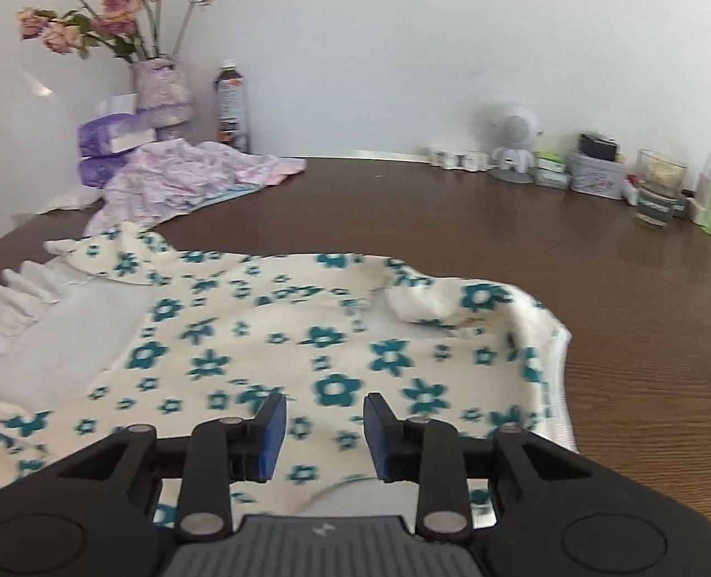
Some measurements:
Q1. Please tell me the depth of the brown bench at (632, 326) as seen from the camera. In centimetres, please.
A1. 31.1

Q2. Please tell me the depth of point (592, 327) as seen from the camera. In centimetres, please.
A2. 31.3

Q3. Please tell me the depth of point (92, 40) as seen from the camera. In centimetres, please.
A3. 58.1

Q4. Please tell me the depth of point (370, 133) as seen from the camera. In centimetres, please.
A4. 75.5

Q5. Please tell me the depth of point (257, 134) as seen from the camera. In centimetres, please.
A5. 80.0

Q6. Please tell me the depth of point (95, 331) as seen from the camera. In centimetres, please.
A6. 30.5

